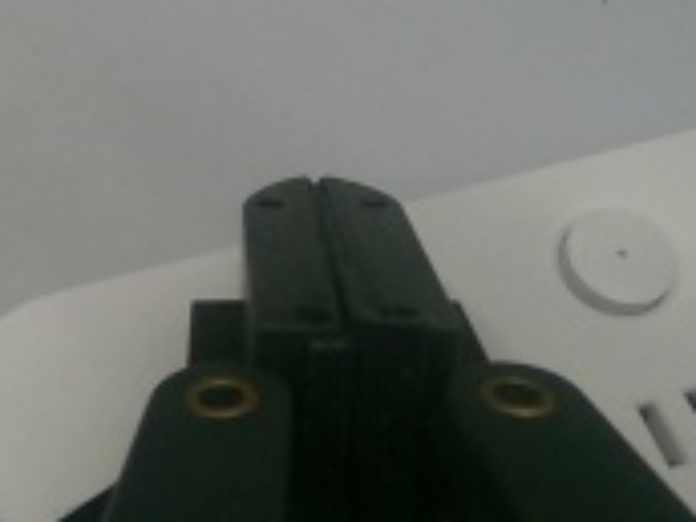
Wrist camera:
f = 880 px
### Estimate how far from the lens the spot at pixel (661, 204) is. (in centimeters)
~14.7 centimeters

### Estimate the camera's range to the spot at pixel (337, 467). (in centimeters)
~8.1 centimeters

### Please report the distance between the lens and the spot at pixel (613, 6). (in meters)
~0.192 meters

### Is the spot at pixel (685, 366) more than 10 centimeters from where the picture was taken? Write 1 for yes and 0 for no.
1

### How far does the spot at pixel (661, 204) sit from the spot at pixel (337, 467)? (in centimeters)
~8.7 centimeters

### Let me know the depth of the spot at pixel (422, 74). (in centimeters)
~17.7 centimeters

